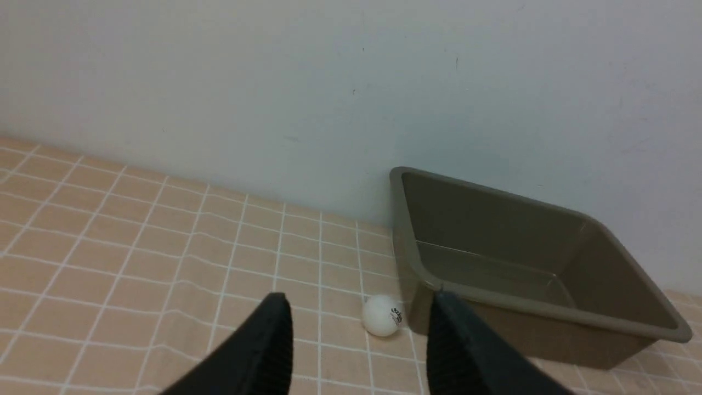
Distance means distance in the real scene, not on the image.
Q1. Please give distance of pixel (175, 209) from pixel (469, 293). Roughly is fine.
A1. roughly 327 mm

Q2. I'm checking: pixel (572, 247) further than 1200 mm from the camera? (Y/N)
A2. N

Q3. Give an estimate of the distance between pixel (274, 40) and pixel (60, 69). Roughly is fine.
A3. roughly 236 mm

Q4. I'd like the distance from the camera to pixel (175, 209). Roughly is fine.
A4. roughly 548 mm

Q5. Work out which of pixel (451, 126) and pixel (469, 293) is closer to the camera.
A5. pixel (469, 293)

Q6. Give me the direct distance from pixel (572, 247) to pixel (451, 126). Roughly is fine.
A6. roughly 245 mm

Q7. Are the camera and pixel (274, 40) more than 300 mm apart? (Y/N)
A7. Y

